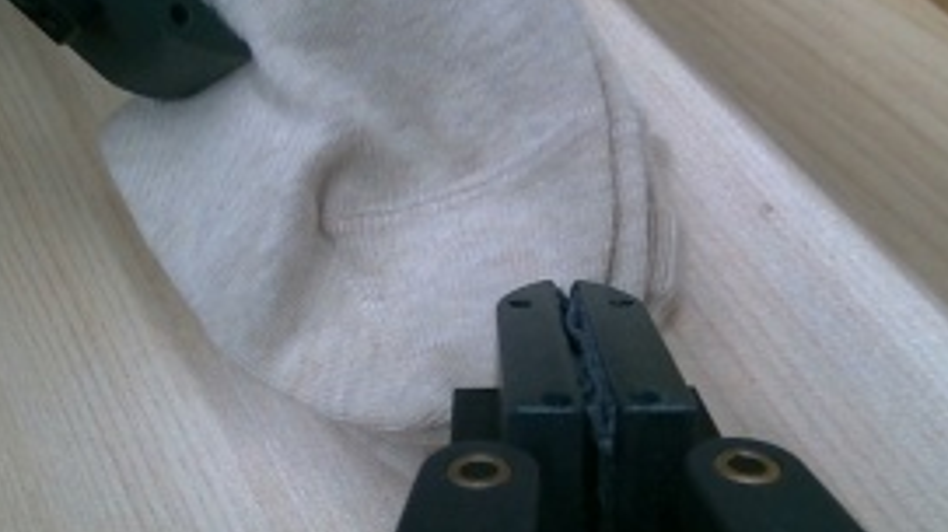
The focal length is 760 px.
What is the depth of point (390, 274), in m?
0.109
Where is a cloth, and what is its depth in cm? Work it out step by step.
Location: (404, 173)
Opposite edges: (171, 280), (597, 46)
Size in the image = sqrt((597 - 171)**2 + (280 - 46)**2) = 486 px
Real size ~ 7.4 cm
Depth = focal length * real size / size in the image = 760 * 7.4 / 486 = 11.6 cm
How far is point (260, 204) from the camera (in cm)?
11.7
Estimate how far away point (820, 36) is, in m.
0.148
